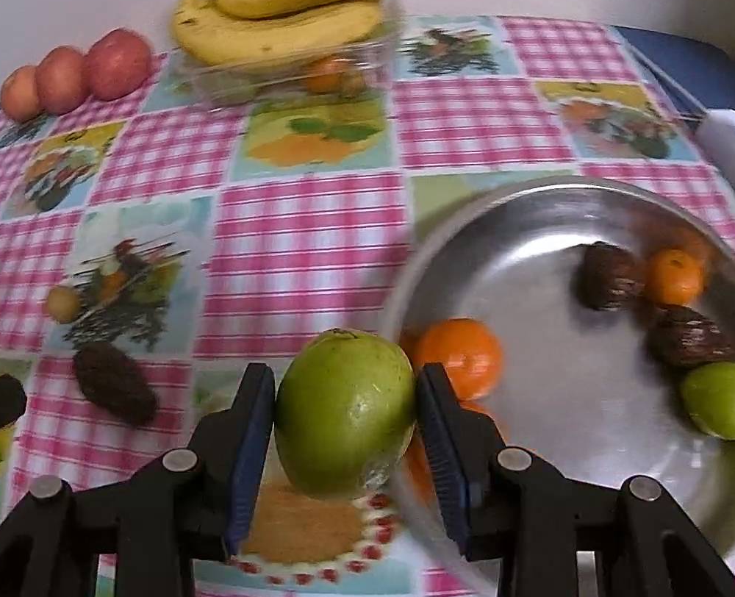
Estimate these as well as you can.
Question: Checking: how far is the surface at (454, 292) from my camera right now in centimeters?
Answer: 23.5 centimetres.

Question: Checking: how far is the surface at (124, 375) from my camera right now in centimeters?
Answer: 21.1 centimetres.

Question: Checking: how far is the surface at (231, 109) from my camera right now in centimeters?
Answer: 35.0 centimetres.

